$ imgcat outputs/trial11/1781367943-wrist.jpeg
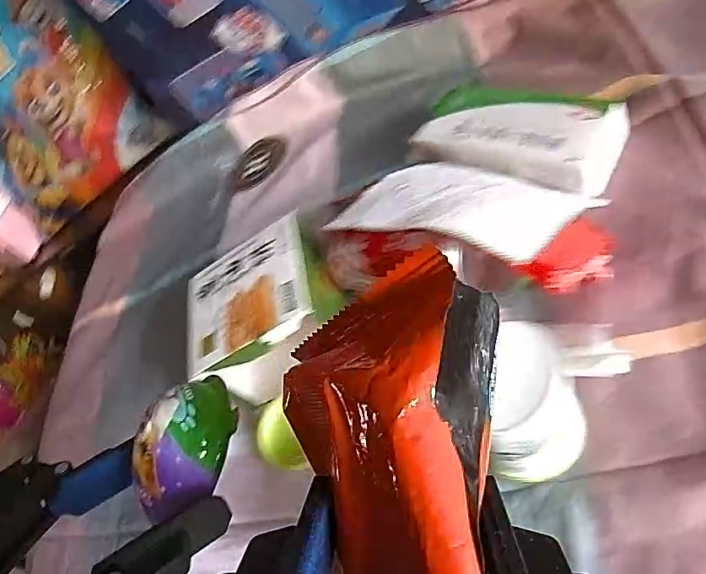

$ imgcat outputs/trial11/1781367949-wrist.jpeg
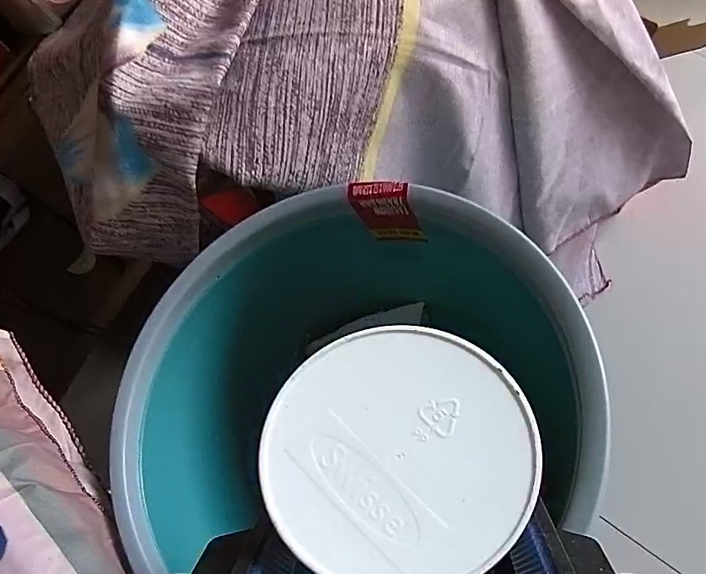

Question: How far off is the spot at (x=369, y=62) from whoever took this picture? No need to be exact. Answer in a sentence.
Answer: I'd estimate 286 millimetres.

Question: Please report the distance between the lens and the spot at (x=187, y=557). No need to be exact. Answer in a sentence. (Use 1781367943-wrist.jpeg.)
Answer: It's about 150 millimetres away.

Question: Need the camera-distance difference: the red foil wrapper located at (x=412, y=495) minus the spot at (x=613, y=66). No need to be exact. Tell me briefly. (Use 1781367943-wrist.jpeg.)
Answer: Approximately -287 millimetres.

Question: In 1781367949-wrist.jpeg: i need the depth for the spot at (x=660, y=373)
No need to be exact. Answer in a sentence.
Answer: I'd say 551 millimetres.

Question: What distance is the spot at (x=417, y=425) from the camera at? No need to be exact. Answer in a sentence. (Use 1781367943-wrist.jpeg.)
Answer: It's roughly 89 millimetres from the lens.

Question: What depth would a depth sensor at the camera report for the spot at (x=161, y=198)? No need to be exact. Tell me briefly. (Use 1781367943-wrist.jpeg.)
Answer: About 640 millimetres from the camera.

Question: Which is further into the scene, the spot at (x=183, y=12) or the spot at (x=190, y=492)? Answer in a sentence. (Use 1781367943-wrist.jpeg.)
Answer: It's the spot at (x=183, y=12).

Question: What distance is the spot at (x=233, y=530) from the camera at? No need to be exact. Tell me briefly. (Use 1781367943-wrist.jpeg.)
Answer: Roughly 322 millimetres from the viewpoint.

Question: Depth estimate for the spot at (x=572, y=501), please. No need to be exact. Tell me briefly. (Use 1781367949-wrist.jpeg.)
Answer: About 157 millimetres from the camera.

